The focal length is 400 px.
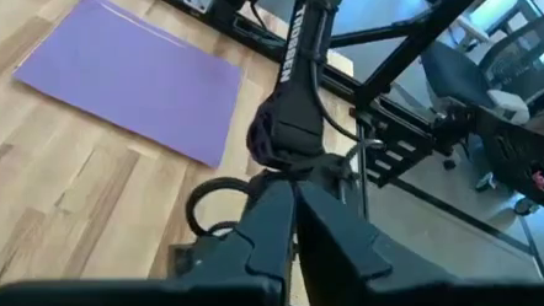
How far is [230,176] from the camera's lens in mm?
620

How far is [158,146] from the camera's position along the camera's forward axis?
58.4 cm

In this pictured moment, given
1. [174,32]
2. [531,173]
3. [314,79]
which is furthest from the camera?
[531,173]

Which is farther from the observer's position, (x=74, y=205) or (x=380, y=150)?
(x=380, y=150)

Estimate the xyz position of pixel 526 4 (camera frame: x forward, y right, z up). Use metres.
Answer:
(3.439, 2.205, 1.294)

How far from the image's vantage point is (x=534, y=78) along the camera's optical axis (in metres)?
2.533

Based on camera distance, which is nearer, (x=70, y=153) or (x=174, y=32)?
(x=70, y=153)

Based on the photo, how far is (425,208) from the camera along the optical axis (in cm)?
239.8

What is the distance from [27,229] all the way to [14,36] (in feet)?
1.023

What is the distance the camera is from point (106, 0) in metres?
0.714

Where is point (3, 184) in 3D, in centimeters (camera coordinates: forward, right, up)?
(44.4, -30.7, -3.7)

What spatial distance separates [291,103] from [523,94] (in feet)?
8.806

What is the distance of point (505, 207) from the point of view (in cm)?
288.6

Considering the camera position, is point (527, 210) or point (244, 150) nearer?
point (244, 150)

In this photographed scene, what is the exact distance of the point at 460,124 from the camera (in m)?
1.008

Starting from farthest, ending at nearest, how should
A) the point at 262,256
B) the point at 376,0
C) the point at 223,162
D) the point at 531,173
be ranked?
the point at 376,0
the point at 531,173
the point at 223,162
the point at 262,256

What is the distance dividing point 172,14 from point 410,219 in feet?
6.170

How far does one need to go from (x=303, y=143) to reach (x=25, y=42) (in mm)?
456

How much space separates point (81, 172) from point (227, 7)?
48.7 centimetres

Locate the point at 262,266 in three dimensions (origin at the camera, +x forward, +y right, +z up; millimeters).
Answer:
(62, -1, -17)

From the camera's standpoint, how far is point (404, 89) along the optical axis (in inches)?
107.04

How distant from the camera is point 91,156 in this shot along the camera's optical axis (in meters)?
0.521

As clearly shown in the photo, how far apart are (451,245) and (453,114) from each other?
1531 millimetres
